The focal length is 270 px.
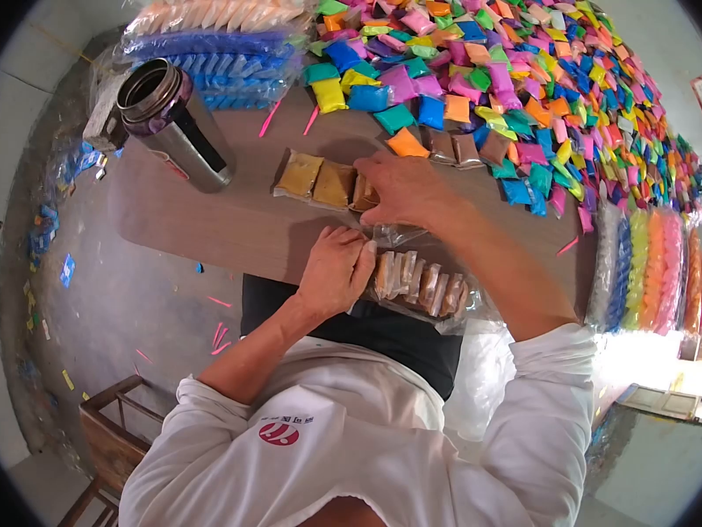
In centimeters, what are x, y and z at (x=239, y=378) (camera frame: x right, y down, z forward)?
(-14.7, 15.1, 31.1)

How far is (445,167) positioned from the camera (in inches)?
15.79

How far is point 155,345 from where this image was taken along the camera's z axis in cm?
87.8

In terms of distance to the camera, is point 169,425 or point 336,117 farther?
point 336,117

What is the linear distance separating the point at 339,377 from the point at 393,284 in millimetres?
151

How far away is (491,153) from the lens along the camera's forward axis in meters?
0.392

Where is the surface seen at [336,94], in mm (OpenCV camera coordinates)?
(-25, -267, 368)

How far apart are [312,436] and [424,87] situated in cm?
54.0

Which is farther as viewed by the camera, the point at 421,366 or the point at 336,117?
the point at 421,366

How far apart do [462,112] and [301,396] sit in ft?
1.696

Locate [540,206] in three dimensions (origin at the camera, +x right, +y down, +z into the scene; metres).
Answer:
(0.367, -0.110, 0.419)

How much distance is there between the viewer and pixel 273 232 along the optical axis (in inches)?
14.20

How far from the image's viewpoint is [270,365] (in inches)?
12.82

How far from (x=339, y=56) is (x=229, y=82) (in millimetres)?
188

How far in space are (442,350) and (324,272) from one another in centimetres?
30.6

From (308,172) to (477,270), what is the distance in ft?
0.847

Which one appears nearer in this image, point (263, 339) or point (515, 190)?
point (263, 339)

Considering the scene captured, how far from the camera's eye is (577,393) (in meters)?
0.162

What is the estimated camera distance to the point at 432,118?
39.8cm

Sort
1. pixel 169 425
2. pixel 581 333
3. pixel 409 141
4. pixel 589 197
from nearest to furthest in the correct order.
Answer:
1. pixel 581 333
2. pixel 169 425
3. pixel 409 141
4. pixel 589 197

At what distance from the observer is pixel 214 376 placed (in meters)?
0.308

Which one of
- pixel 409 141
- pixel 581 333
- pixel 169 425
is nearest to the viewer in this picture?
pixel 581 333

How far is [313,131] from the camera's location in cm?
37.9
